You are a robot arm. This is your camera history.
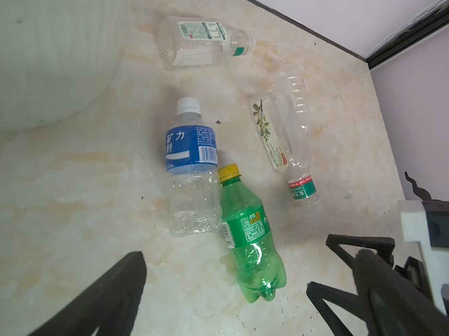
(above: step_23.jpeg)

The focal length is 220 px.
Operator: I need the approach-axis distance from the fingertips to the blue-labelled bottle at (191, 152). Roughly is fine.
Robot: About 162mm.
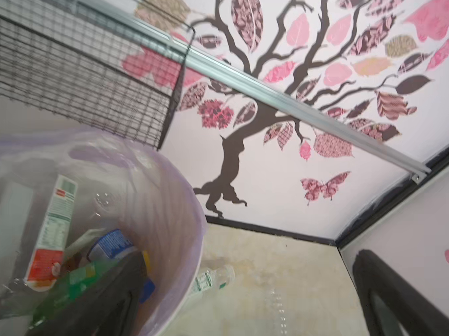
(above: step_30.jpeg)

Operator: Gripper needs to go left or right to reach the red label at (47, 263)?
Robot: Left.
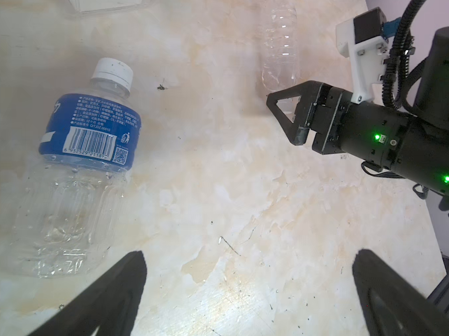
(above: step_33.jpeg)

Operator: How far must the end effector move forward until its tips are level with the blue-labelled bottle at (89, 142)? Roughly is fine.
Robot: About 83mm.
